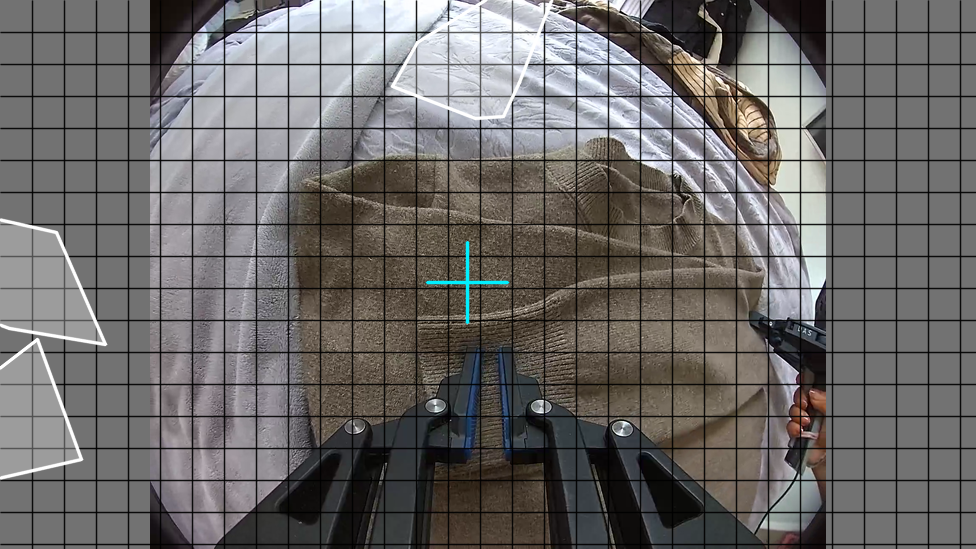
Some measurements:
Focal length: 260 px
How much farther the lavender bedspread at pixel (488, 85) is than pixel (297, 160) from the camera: 60 millimetres.
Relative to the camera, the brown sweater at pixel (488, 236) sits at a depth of 134 millimetres.
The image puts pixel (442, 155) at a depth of 150 millimetres.
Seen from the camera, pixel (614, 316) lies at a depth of 135 millimetres.
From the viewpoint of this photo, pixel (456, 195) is 142 millimetres away.
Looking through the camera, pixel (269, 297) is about 99 millimetres away.
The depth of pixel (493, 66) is 189 millimetres.
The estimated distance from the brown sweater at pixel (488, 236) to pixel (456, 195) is 32 millimetres.
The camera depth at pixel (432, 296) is 124 millimetres.
